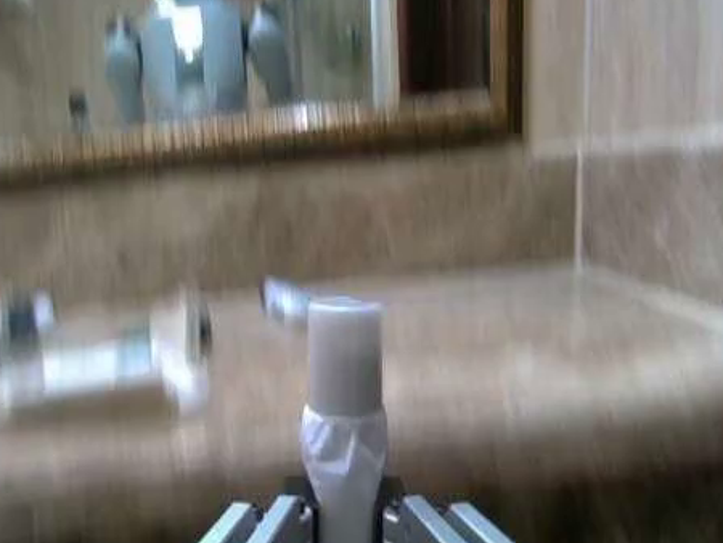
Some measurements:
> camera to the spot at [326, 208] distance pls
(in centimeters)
roughly 70.1 centimetres
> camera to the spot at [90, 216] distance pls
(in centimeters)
roughly 66.9 centimetres
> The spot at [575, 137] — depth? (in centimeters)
roughly 73.6 centimetres
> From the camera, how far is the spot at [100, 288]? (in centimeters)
roughly 67.6 centimetres
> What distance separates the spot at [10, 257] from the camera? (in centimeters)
roughly 66.1 centimetres
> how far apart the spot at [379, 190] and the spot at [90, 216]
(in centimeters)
roughly 38.5 centimetres
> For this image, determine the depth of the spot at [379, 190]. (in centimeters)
roughly 70.6 centimetres
